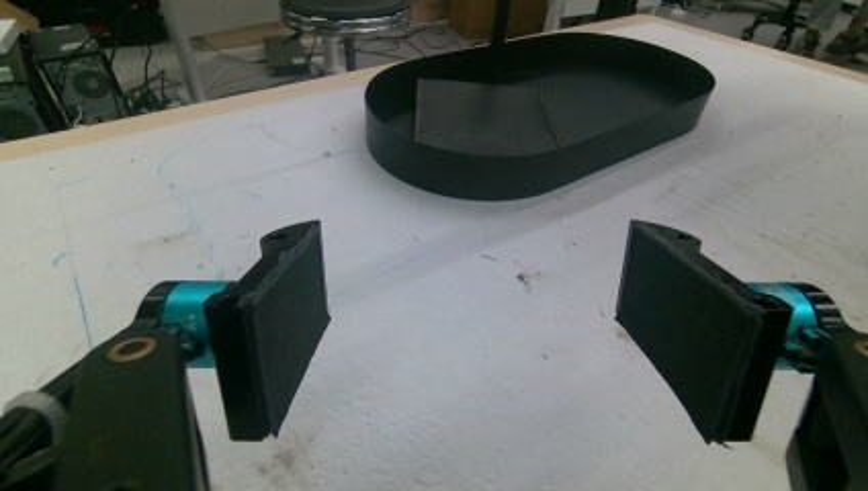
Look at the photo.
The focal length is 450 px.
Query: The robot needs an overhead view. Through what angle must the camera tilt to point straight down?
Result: 49°
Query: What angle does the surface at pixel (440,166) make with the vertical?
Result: 2°
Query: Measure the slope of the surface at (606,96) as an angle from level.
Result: 0°
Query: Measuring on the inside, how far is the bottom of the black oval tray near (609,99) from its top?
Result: 1.1in
